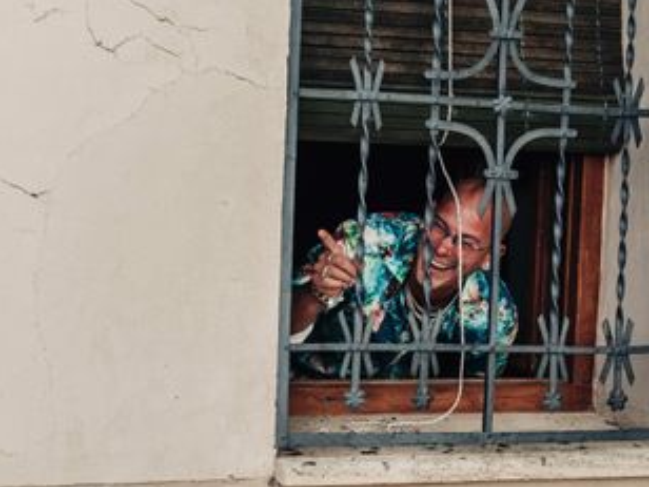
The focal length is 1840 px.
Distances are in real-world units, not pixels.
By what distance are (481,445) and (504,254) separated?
65cm

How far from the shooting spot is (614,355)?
169 inches

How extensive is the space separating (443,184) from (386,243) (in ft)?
0.91

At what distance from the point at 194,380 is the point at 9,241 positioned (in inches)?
18.9

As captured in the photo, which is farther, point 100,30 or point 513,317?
point 513,317

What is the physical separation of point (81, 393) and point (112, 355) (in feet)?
0.32

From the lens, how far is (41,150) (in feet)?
12.1

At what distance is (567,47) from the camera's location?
4157 millimetres

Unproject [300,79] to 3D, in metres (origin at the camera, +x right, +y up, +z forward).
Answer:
(-0.05, 0.36, 4.06)

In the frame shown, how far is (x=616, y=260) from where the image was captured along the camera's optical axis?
4.45 metres

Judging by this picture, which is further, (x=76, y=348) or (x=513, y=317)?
(x=513, y=317)

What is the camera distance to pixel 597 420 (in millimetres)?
4388

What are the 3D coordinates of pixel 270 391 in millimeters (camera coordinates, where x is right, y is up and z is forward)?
(-112, -310, 3891)

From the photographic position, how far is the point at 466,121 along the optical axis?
420 cm

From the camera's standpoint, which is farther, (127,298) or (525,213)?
(525,213)

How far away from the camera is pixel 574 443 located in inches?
165

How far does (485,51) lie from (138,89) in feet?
2.95

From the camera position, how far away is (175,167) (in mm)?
3787

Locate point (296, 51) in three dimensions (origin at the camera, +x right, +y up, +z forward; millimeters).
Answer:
(-60, 404, 3875)

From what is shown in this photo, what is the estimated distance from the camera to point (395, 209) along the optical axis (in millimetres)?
4658

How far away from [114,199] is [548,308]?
4.13ft
